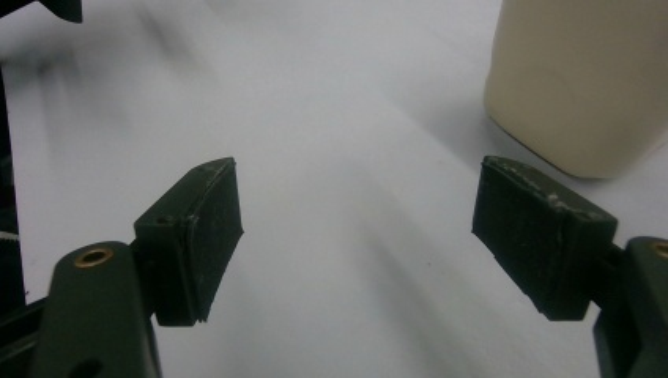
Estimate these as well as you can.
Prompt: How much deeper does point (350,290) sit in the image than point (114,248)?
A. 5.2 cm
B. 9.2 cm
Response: B

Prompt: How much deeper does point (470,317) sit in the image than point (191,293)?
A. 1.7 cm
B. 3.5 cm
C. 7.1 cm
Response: C

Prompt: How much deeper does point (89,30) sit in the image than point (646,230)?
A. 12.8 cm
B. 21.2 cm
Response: B

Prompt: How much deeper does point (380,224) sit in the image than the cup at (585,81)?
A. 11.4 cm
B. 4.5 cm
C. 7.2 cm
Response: B

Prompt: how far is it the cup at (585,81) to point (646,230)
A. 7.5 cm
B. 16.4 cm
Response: A

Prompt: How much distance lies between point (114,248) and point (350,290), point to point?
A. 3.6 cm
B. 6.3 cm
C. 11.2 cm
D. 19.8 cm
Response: C

